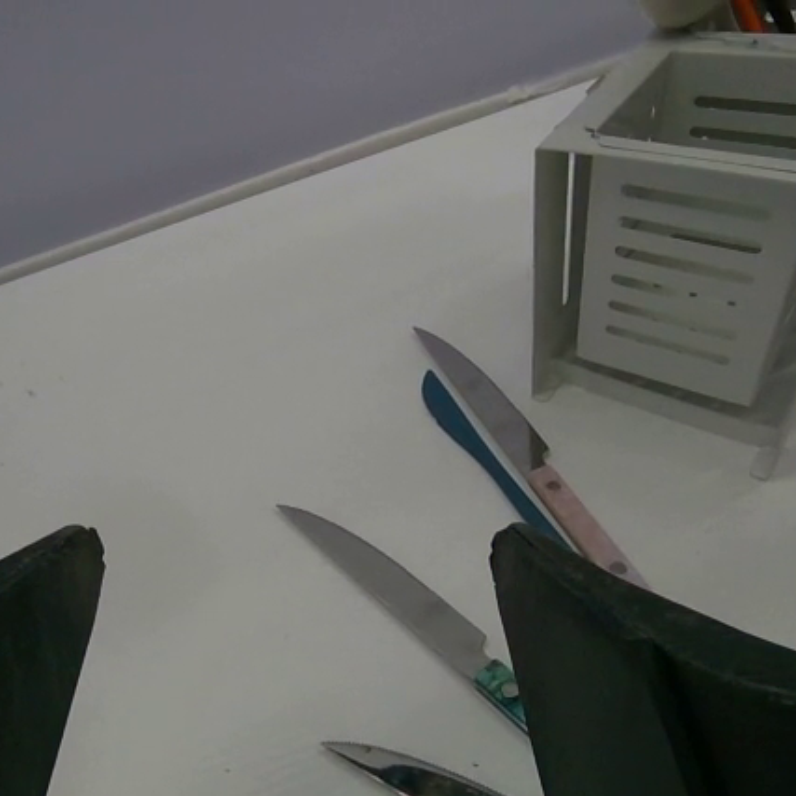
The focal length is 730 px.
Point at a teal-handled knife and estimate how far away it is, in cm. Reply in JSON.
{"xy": [439, 625], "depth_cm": 28.3}
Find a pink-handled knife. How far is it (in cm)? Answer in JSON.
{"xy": [506, 424], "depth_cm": 34.4}
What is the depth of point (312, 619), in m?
0.30
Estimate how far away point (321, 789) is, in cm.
25.1
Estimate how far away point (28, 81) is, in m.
0.49
